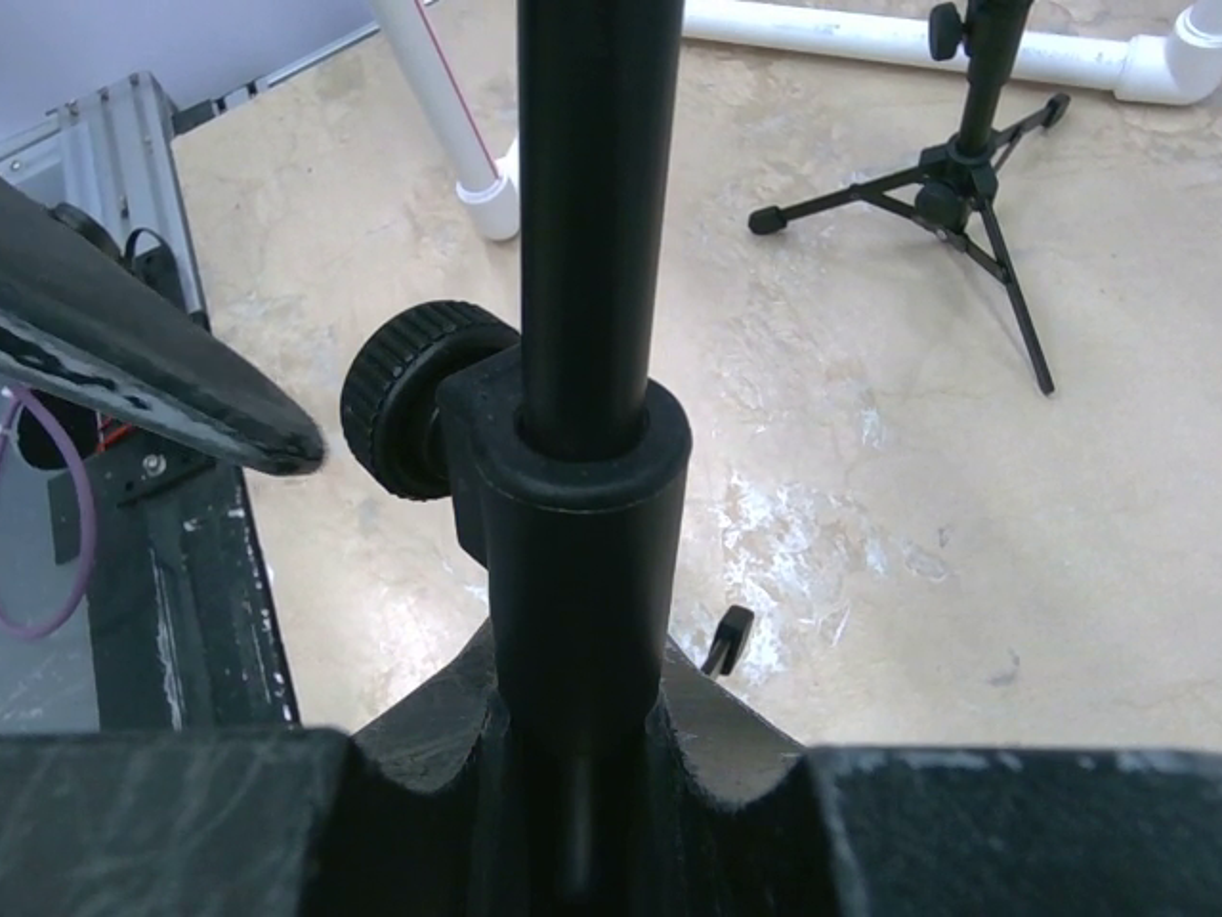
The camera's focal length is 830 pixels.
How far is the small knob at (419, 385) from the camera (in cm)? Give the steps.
Real size ≈ 2.0 cm
Edge pixels: (376, 480), (457, 303)
Size in pixels = √((457 - 376)² + (480 - 303)²) = 195 px
Distance = focal length · real size / size in pixels = 830 · 2.0 / 195 = 8.5 cm
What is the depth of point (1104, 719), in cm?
36.2
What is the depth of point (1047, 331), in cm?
43.8
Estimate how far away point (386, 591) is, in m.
0.47
